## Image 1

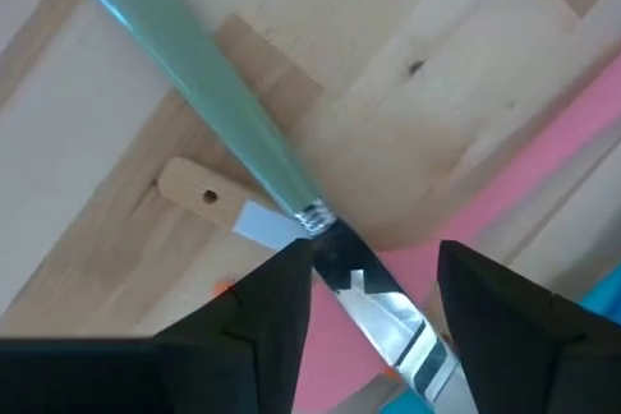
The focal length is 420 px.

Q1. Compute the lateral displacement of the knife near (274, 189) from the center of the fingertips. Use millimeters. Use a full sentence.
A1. The TCP must translate sideways to align with the knife near (274, 189), by 31mm left.

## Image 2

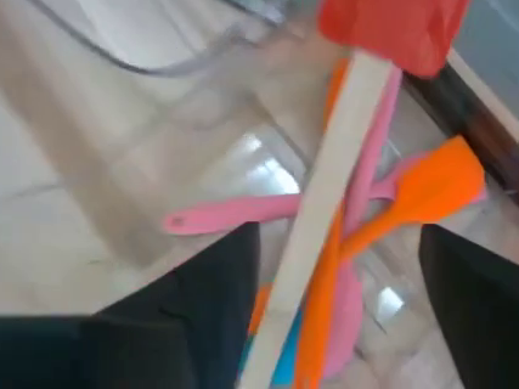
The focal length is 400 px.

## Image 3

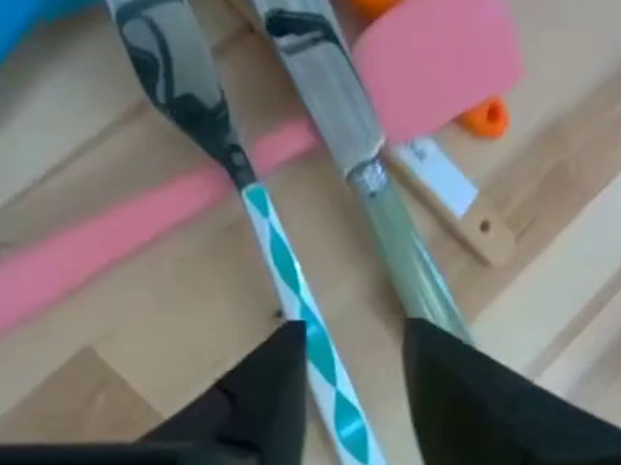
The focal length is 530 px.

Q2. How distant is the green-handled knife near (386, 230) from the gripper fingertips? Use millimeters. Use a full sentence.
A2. Right now, the green-handled knife near (386, 230) is 64mm from the gripper tips.

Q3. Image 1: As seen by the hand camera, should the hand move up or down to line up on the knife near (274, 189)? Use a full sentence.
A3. In the camera picture, the vertical way to aim at the knife near (274, 189) is up.

